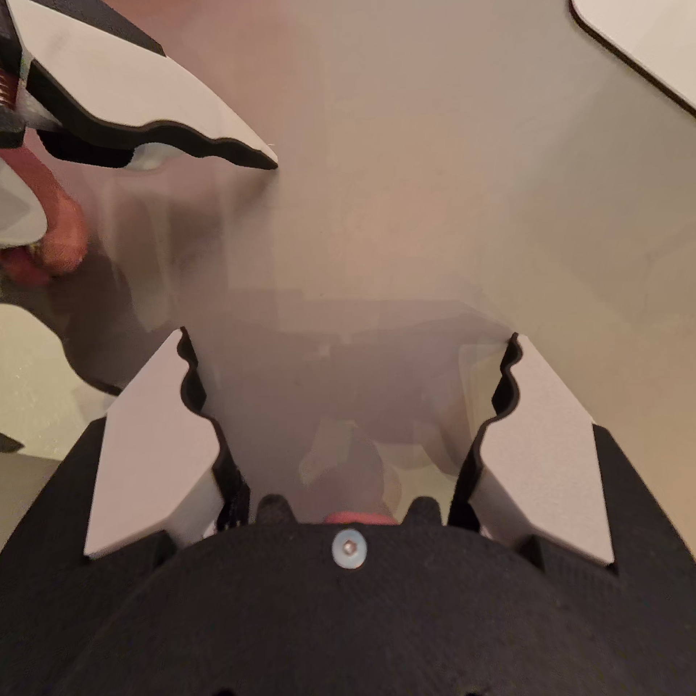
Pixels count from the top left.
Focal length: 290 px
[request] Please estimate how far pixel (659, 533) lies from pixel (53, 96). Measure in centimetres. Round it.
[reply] ~19cm
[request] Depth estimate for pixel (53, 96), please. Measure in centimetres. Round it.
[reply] ~9cm
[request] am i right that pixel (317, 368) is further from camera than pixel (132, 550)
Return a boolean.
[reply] true
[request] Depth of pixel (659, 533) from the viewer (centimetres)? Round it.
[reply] ~6cm
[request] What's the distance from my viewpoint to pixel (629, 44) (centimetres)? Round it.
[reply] ~17cm
